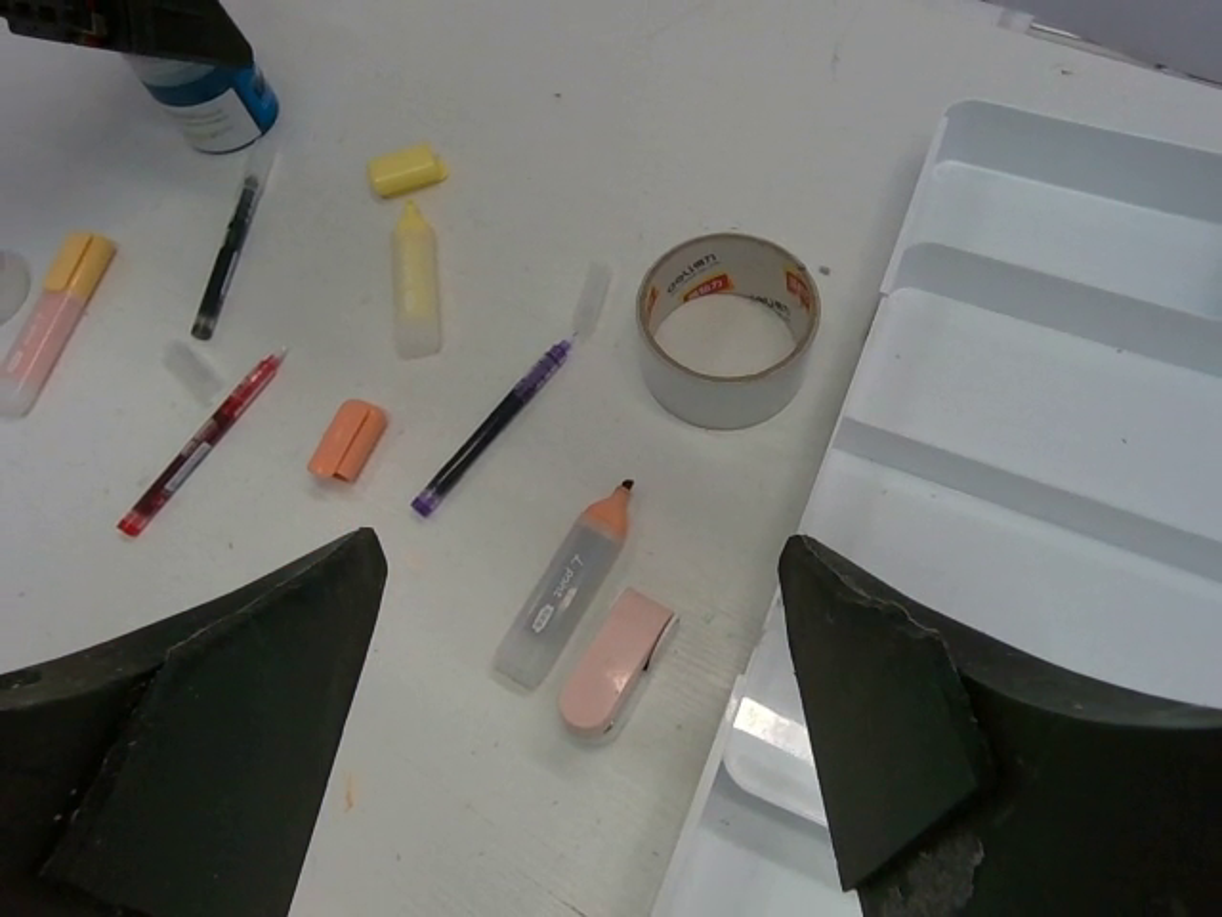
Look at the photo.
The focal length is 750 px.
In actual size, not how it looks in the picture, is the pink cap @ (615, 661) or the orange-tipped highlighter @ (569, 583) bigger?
orange-tipped highlighter
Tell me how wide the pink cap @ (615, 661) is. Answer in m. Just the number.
0.025
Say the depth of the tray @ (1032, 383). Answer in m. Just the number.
0.359
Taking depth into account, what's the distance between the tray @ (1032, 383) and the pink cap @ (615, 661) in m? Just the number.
0.242
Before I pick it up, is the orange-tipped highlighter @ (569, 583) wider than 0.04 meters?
No.
